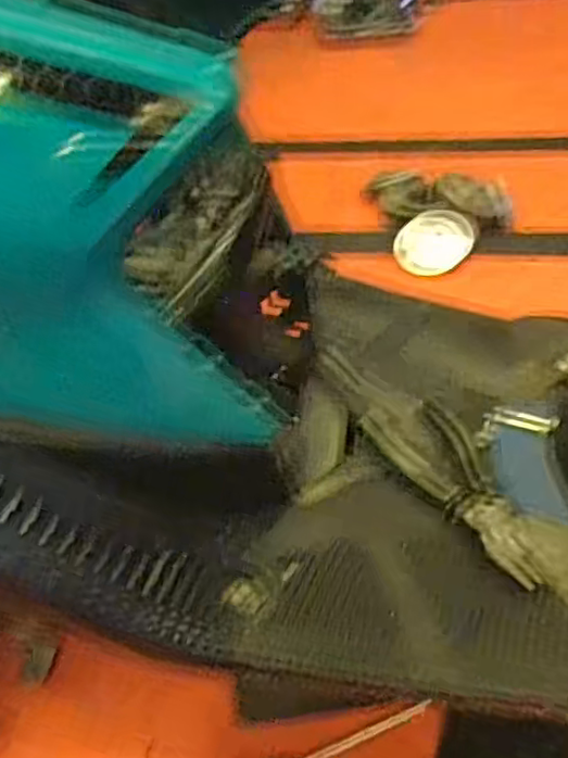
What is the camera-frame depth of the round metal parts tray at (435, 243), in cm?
123.8
